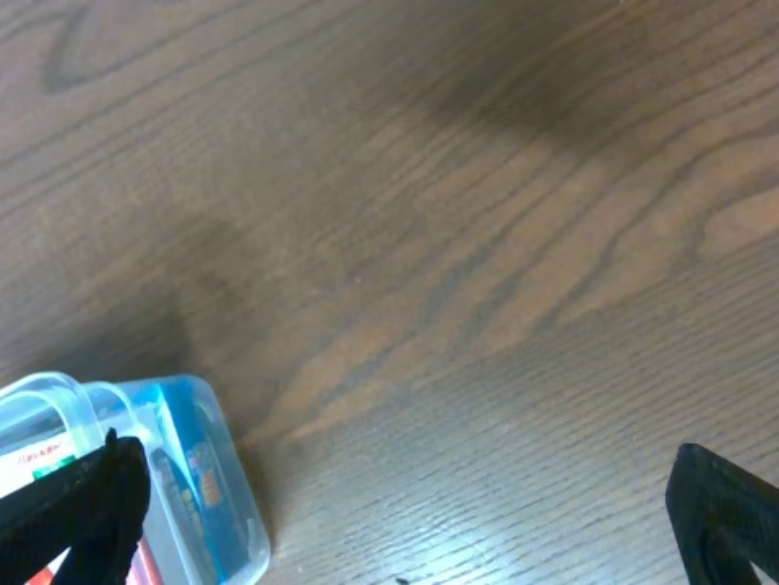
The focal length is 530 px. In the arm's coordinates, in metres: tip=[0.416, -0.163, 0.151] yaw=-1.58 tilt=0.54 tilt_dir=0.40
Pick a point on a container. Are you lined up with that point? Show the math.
Container: pixel (17, 436)
Spot straight below the gripper: (488, 384)
Offset right in the image ≈ -0.191 m
Offset up in the image ≈ -0.020 m
Image right, in the arm's axes = (cos(yaw), sin(yaw)) = (cos(-1.58), sin(-1.58)) = (-0.009, -1.000)
Image up, in the arm's axes = (-sin(yaw), cos(yaw)) = (1.000, -0.009)
Move = offset right · image right + offset up · image up = -0.191 · (-0.009, -1.000) + (-0.020) · (1.000, -0.009) = (-0.018, 0.191) m
New position = tip + move = (0.416, -0.163) + (-0.018, 0.191) = (0.398, 0.028) m
Distance to move = √((-0.018)² + 0.191²) = 0.192 m
Lined up (within 0.02 m)? 0.192 ≥ 0.02, so no
